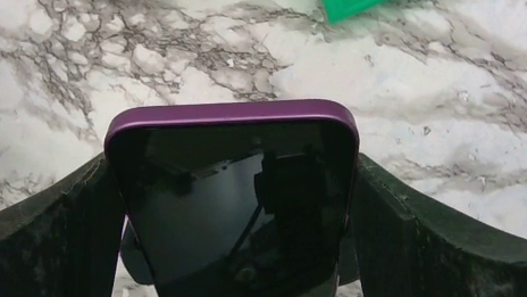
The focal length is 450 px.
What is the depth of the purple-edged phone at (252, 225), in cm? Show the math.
Real span: about 6.9 cm
Edges: (134, 231), (345, 221)
Span in pixels = sqrt((345 - 134)^2 + (231 - 221)^2) = 211 px
Depth = focal length * real span / span in pixels = 450 * 6.9 / 211 = 14.7 cm
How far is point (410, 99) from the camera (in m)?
0.39
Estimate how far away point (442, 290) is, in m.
0.07
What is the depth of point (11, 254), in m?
0.08
